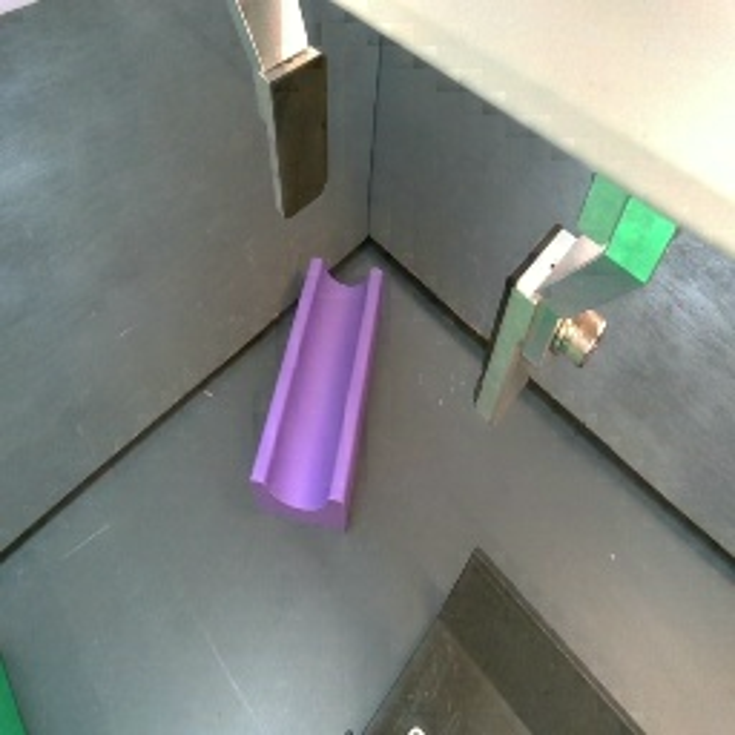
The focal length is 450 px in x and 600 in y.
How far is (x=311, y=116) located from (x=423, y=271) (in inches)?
9.14

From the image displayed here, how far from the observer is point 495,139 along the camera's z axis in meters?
0.349

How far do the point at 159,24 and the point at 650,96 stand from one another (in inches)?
13.46

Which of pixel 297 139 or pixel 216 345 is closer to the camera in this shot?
pixel 297 139

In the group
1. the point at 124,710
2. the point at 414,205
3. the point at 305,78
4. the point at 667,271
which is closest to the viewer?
the point at 305,78

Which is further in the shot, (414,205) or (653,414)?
(414,205)

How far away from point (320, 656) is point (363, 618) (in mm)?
29

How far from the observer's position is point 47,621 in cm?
26.5

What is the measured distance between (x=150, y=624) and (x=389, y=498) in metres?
0.156

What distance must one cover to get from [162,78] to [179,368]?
153 millimetres

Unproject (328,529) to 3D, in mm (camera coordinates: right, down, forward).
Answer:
(-19, 77, 291)

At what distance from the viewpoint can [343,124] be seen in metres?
0.386

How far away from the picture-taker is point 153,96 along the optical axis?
309 mm

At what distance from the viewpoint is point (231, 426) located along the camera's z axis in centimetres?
32.7

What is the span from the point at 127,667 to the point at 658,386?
0.353 metres

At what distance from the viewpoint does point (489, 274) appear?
351mm

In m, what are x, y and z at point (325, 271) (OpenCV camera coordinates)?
(-0.026, -0.060, 0.360)

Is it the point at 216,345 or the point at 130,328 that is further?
the point at 216,345

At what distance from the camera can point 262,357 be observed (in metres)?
0.355

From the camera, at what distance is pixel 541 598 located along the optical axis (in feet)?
0.890

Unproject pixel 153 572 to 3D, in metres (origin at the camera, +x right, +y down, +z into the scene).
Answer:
(-0.128, 0.094, 0.278)

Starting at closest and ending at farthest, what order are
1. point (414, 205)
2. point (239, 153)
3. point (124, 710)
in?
point (124, 710) → point (239, 153) → point (414, 205)

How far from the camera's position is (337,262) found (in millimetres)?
399
